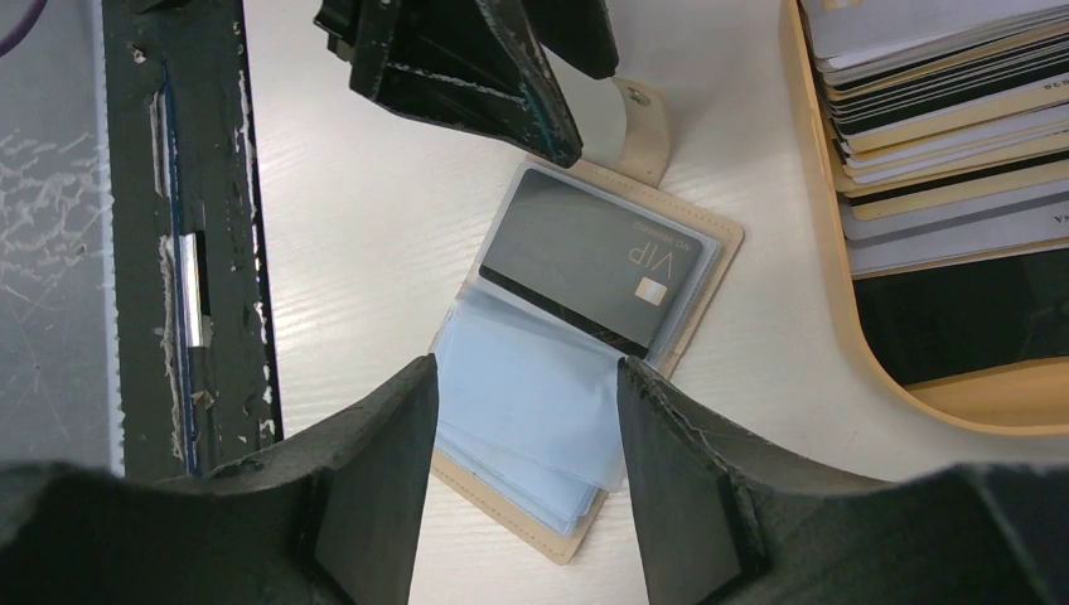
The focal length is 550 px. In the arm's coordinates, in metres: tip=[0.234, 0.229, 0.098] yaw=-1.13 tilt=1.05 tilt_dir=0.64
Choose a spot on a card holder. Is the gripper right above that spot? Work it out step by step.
Card holder: at (530, 391)
Where the gripper would land: (592, 368)
Error right in the picture ≈ -0.027 m
Error up in the picture ≈ -0.010 m
Picture right, in the arm's axes = (cos(yaw), sin(yaw)) = (cos(-1.13), sin(-1.13)) = (0.427, -0.904)
Picture up, in the arm's axes = (-sin(yaw), cos(yaw)) = (0.904, 0.427)
Move = error right × picture right + error up × picture up = -0.027 × (0.427, -0.904) + (-0.010) × (0.904, 0.427) = (-0.021, 0.020) m
Target = tip + move = (0.234, 0.229) + (-0.021, 0.020) = (0.213, 0.249) m
Length of the move = √((-0.021)² + 0.020²) = 0.029 m
Lined up (within 0.02 m)? 0.029 ≥ 0.02, so no
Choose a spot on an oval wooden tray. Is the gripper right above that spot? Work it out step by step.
Oval wooden tray: at (883, 378)
Where the gripper would land: (592, 368)
Error right in the picture ≈ 0.098 m
Error up in the picture ≈ -0.004 m
Picture right, in the arm's axes = (cos(yaw), sin(yaw)) = (cos(-1.13), sin(-1.13)) = (0.427, -0.904)
Picture up, in the arm's axes = (-sin(yaw), cos(yaw)) = (0.904, 0.427)
Move = error right × picture right + error up × picture up = 0.098 × (0.427, -0.904) + (-0.004) × (0.904, 0.427) = (0.038, -0.090) m
Target = tip + move = (0.234, 0.229) + (0.038, -0.090) = (0.272, 0.139) m
Length of the move = √(0.038² + (-0.090)²) = 0.098 m
Lined up (within 0.02 m)? 0.098 ≥ 0.02, so no
